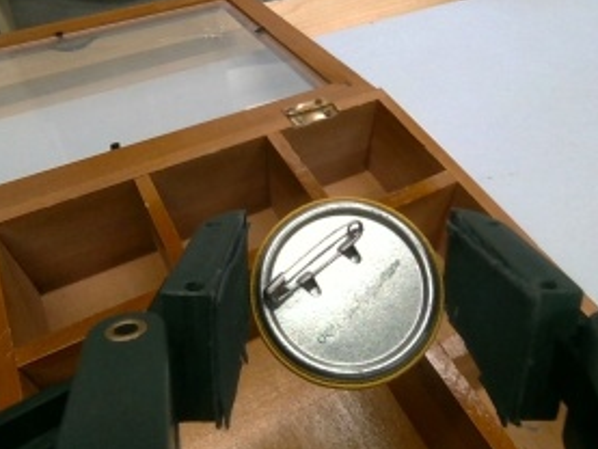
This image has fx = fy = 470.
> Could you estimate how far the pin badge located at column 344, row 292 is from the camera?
Approximately 9.4 cm.
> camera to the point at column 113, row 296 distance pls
22.2 cm from the camera.
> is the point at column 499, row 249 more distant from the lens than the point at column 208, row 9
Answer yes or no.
No
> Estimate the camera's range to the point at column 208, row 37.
Roughly 32.2 cm.
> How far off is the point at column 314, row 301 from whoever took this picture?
Somewhere near 9.4 cm.
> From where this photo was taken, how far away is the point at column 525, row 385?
Around 7.1 cm.
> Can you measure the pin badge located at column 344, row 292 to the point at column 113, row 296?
Just about 16.1 cm.
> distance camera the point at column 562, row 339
6.8 cm.
